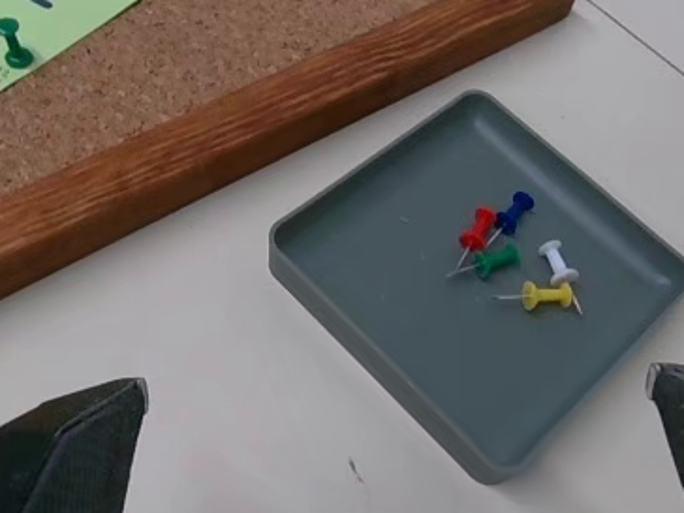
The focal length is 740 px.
closest to cam between the spot at pixel <487, 429> and the spot at pixel <139, 53>?
spot at pixel <487, 429>
closest to cam between the spot at pixel <324, 14> and the tray @ <361, 264>?
tray @ <361, 264>
How far from the tray @ <361, 264> is the spot at pixel <324, 14>, in millimeters? Leave out the unit.
91
Based on this photo, what's the distance between the spot at pixel <70, 271> and the spot at pixel <487, 429>, in millimeters? Leave out the unit.
121
depth from camera for the spot at pixel <258, 442>
Answer in millimeters. Leave out the unit.
189
